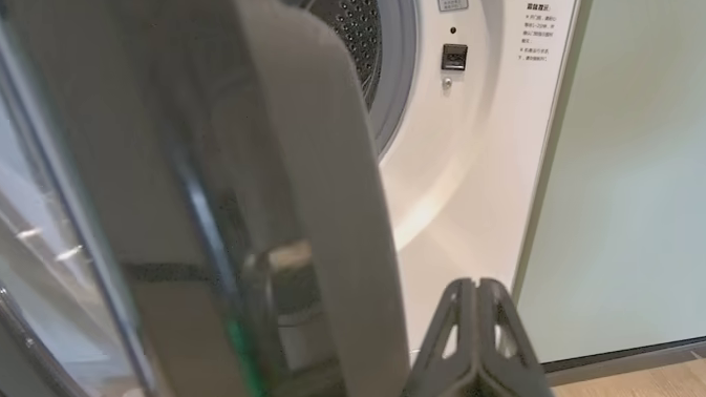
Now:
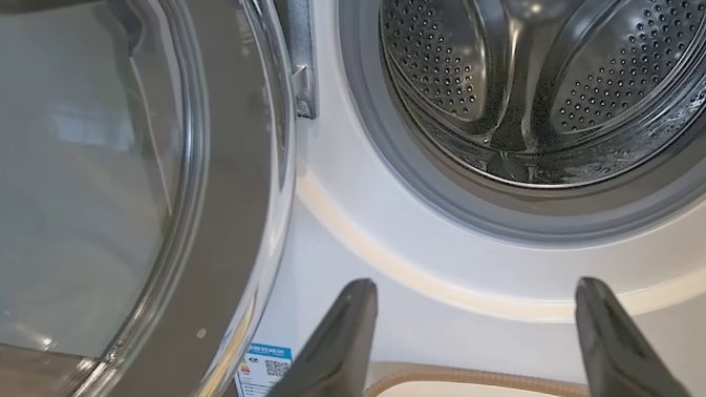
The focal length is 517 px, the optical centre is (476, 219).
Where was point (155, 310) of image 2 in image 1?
out of view
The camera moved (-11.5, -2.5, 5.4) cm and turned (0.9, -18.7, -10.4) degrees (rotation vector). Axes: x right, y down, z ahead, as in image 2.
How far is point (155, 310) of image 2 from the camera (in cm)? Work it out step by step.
Match in image 1: out of view, so can't triangulate
Depth by eye ≈ 29.3 cm
